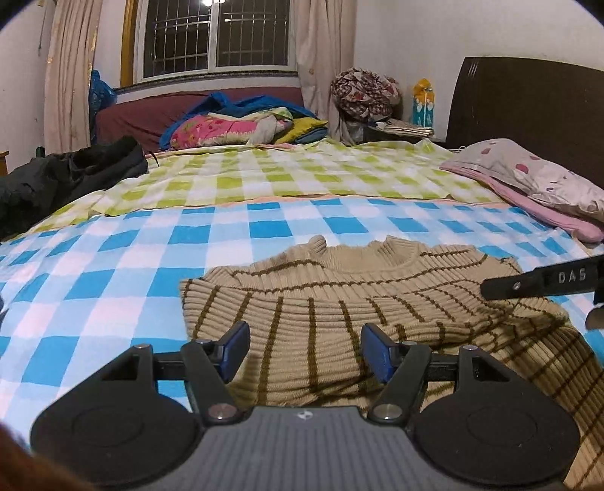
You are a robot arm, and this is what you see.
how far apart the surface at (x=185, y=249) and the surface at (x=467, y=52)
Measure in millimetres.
1771 millimetres
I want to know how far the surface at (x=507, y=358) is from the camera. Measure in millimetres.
177 millimetres
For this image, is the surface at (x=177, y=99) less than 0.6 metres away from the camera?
No
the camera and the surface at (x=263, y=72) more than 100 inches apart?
No
